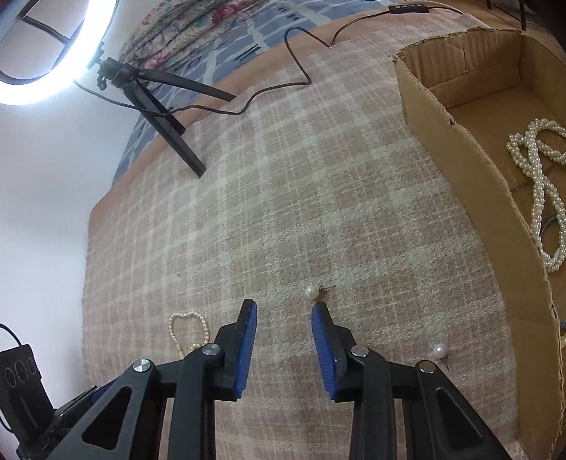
Pick the farther one: point (x=187, y=326) or point (x=451, y=311). Tell me briefly.
Answer: Comparing point (x=187, y=326) with point (x=451, y=311), the object at greater depth is point (x=187, y=326).
in the picture how much farther away point (x=177, y=146) is than point (x=315, y=232)
[m] Tell me briefly.
Answer: Relative to the camera, point (x=177, y=146) is deeper than point (x=315, y=232) by 0.091 meters.
Is point (x=277, y=209) or is point (x=220, y=56) the farther one from the camera? Tell me briefly.
Answer: Comparing point (x=277, y=209) with point (x=220, y=56), the object at greater depth is point (x=220, y=56).
